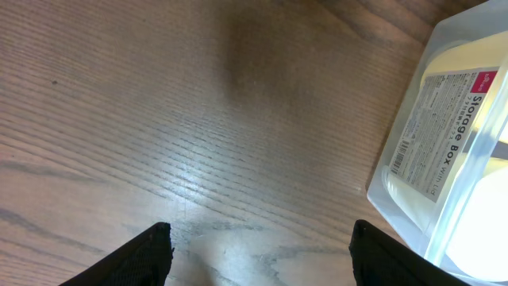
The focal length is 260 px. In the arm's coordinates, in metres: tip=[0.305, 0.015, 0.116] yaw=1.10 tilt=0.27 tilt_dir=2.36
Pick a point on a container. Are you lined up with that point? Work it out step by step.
Container: at (438, 193)
Going straight down, the gripper lands at: (242, 154)
Error right in the picture ~ 0.108 m
Error up in the picture ~ -0.002 m
Picture right, in the arm's axes = (cos(yaw), sin(yaw)) = (cos(1.10), sin(1.10)) = (0.454, 0.891)
Picture up, in the arm's axes = (-sin(yaw), cos(yaw)) = (-0.891, 0.454)
Move = error right * picture right + error up * picture up = 0.108 * (0.454, 0.891) + (-0.002) * (-0.891, 0.454) = (0.051, 0.095) m
Goal = tip + move = (0.305, 0.015) + (0.051, 0.095) = (0.356, 0.110) m
Distance to move = sqrt(0.051**2 + 0.095**2) = 0.108 m
Lined up (within 0.02 m)? 0.108 >= 0.02, so no
